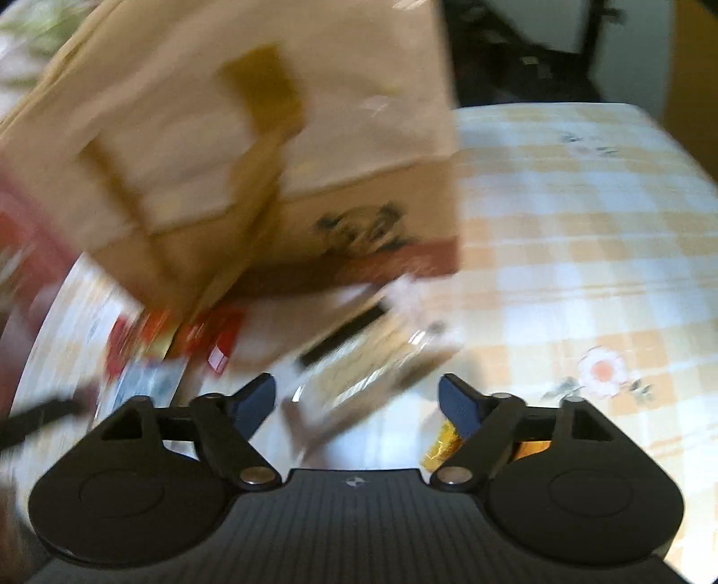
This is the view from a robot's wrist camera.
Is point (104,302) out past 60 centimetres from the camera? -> No
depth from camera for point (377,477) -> Looks like 5.7 centimetres.
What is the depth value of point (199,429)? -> Somewhere near 7.3 centimetres.
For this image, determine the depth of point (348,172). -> 14.7 centimetres or so.
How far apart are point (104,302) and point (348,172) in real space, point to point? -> Roughly 35.2 centimetres in a straight line.
